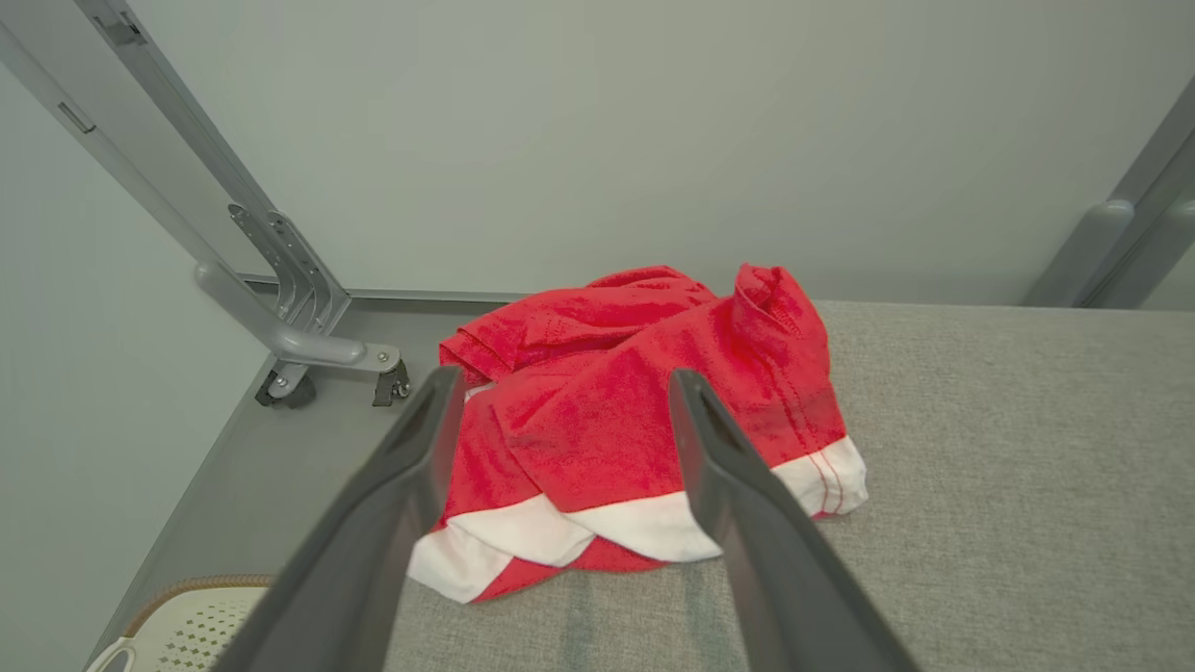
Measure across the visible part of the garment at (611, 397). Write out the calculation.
Real size ≈ 14.7 cm
Edge pixels: (589, 285), (646, 569)
Size in the image = √((646 − 589)² + (569 − 285)²) = 290 px
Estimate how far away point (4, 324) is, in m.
0.454
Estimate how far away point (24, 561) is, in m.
0.483
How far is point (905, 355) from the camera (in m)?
0.266
